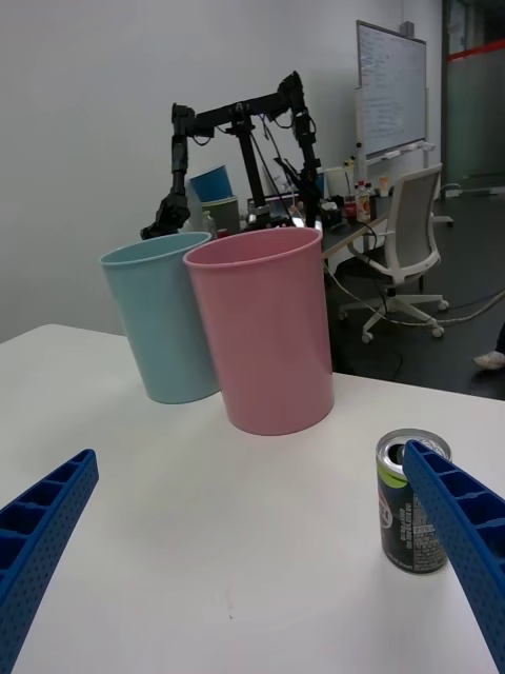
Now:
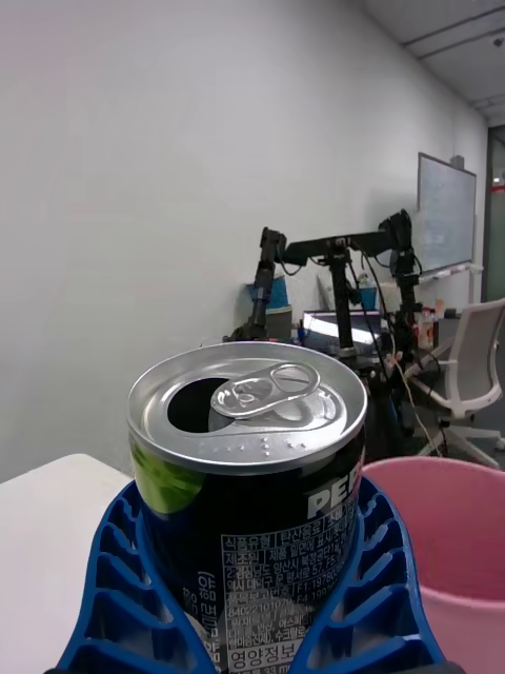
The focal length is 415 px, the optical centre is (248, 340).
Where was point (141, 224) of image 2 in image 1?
[73, 125]
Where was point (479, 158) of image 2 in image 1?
[433, 22]
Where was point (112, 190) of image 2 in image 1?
[35, 90]
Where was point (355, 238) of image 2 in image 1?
[253, 103]
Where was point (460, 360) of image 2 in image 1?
[397, 230]
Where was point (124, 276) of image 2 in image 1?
[66, 179]
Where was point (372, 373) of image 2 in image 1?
[283, 225]
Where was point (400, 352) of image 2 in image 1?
[305, 205]
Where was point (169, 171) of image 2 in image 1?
[91, 65]
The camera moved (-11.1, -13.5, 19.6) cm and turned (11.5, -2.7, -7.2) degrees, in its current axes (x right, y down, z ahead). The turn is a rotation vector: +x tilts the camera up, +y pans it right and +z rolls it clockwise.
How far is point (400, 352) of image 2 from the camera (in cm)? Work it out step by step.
Same point in image 1: (305, 205)
Lens distortion: small
With the camera's turn undone = (305, 205) rotated by (-11.5, 2.7, 7.2) degrees = (333, 301)
Parallax in x = 333 - 400 = -67 px
Pixels from centre = 333 - 248 = 85 px
Depth = (focal length * move right - pixels from centre * move ahead) / parallax = (415 * (-11.1) - 85 * 19.6) / (-67) = (-4606.5 - 1666) / (-67) = -6272.5 / (-67) = 93.6 cm
